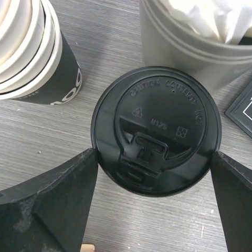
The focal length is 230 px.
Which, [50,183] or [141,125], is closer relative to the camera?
[50,183]

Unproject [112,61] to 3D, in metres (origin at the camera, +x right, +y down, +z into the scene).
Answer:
(-0.015, -0.075, 0.272)

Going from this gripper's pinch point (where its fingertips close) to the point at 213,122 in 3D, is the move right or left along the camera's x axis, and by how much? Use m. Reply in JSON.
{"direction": "right", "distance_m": 0.038}

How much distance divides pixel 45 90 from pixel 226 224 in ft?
0.534

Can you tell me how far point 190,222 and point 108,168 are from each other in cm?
15.8

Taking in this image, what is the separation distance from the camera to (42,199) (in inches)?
3.23

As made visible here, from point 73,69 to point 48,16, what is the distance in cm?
7.3

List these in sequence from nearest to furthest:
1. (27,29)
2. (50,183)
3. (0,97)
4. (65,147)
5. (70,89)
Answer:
(50,183), (27,29), (0,97), (70,89), (65,147)

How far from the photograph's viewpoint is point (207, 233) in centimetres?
24.8

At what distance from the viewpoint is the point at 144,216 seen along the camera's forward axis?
10.10 inches

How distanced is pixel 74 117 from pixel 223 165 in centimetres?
19.4

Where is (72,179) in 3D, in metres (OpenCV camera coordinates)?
(-0.024, 0.025, 0.110)

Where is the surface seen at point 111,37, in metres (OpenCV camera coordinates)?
(-0.016, -0.105, 0.274)

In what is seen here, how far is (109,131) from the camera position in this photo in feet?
0.487

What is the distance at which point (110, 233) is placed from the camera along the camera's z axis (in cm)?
25.9

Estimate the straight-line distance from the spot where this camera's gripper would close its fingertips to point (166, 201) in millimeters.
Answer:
130

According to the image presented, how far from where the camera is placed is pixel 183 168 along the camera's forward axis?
13.9cm

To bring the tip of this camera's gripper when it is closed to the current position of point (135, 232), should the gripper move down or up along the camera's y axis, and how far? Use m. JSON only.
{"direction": "down", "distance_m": 0.101}

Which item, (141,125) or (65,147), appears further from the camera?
(65,147)

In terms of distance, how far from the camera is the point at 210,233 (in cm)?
24.8

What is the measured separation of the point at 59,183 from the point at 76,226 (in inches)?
1.26

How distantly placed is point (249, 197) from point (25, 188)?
0.086 m

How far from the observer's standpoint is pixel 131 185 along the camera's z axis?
144 mm

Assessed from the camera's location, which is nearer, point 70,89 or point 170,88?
point 170,88

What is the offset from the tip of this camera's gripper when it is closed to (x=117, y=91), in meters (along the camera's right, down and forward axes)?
(-0.023, -0.042, 0.001)

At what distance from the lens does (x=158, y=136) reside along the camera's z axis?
0.141m

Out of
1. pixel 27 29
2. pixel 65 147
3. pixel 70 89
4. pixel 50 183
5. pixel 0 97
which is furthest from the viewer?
pixel 65 147
